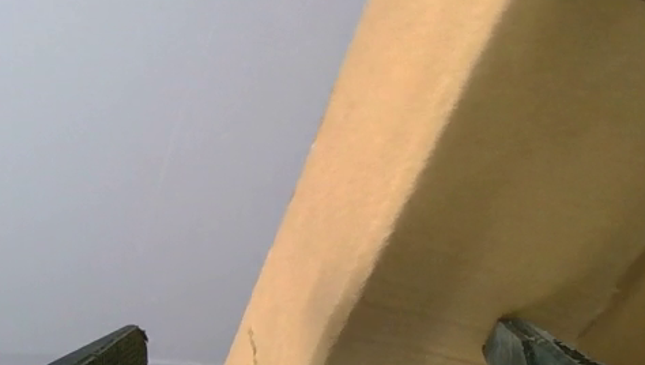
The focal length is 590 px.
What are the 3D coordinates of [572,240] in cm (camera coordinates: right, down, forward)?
(5.1, 1.2, 11.6)

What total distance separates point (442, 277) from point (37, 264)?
55.3 centimetres

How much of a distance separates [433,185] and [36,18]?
0.436 metres

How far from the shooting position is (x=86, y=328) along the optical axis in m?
0.638

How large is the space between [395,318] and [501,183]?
3.8cm

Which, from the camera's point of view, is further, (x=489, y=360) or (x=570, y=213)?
(x=489, y=360)

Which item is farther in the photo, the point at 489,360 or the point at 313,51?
the point at 313,51

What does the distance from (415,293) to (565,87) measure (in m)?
0.051

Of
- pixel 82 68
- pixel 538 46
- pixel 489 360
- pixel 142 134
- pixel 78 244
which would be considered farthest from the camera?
pixel 78 244

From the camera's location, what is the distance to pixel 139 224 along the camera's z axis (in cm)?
57.6

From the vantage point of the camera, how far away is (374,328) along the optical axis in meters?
0.128

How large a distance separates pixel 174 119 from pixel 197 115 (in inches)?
0.79

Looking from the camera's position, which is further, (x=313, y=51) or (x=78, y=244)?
(x=78, y=244)

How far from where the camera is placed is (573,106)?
0.104 metres

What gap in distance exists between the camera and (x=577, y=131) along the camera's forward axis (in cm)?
10.6

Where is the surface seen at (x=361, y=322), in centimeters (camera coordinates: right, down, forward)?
(0.9, 3.1, 12.7)

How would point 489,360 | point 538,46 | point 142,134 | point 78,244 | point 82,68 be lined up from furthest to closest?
point 78,244 → point 142,134 → point 82,68 → point 489,360 → point 538,46

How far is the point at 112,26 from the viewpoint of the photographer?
47.1 cm

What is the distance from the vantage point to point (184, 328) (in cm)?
67.1

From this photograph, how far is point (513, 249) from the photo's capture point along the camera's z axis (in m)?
0.116

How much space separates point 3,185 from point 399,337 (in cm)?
49.8

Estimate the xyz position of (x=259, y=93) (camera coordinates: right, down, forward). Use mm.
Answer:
(-54, -77, 525)

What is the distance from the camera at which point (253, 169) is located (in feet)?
1.864
